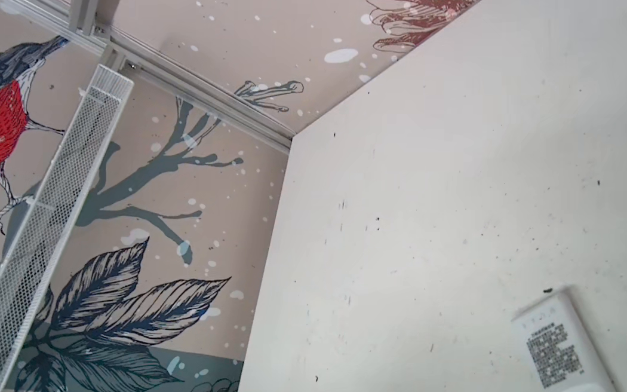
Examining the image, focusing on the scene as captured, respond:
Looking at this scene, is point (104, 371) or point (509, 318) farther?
point (104, 371)

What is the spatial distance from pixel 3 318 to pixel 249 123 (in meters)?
0.52

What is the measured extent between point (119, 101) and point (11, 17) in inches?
8.20

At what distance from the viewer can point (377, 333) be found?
0.46 m

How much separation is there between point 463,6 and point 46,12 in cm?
67.4

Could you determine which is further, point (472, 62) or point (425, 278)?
point (472, 62)

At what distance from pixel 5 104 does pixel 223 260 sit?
408mm

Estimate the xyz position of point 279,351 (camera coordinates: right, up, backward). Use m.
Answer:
(-0.049, -0.228, -0.631)

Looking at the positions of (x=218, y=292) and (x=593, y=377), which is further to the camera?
(x=218, y=292)

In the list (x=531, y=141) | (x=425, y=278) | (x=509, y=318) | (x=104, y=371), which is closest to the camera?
(x=509, y=318)

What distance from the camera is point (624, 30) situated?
1.082 feet

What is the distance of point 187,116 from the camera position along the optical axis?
0.86 metres

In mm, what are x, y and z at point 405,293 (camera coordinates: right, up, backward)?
(107, -104, -445)

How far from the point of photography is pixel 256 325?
72.4 centimetres

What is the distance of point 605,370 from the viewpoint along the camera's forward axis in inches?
9.67

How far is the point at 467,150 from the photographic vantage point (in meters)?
0.44

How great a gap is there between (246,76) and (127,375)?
0.54 meters

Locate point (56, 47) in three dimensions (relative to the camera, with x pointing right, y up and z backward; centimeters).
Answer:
(-42.7, 23.2, -76.1)

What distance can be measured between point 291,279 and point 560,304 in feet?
1.51

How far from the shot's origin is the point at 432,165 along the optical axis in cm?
48.3

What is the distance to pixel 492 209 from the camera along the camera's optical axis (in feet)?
1.26

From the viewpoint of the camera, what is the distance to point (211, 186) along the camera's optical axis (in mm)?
846

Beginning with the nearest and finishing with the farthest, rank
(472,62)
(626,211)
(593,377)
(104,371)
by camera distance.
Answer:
(593,377) → (626,211) → (472,62) → (104,371)
